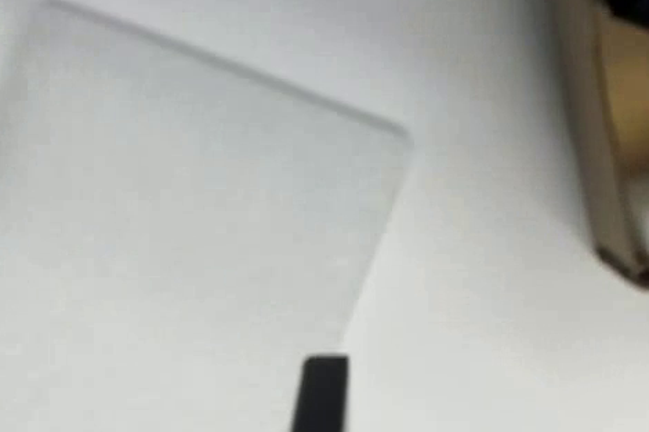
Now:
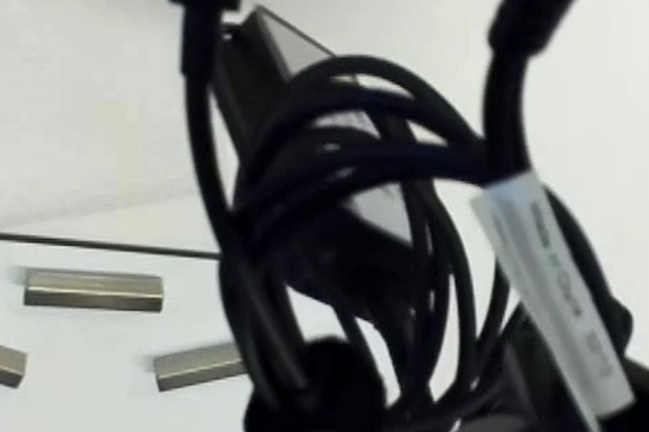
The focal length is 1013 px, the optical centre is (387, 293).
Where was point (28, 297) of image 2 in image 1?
out of view
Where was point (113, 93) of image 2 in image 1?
out of view
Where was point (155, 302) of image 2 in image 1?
out of view
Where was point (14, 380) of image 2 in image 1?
out of view
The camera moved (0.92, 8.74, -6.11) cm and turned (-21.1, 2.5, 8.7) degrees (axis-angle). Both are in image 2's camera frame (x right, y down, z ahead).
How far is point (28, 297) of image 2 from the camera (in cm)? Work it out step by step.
Same point in image 1: out of view, so can't triangulate
Depth by eye ≈ 45.2 cm
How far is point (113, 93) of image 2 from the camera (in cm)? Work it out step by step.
Same point in image 1: out of view, so can't triangulate
Depth by eye ≈ 42.0 cm
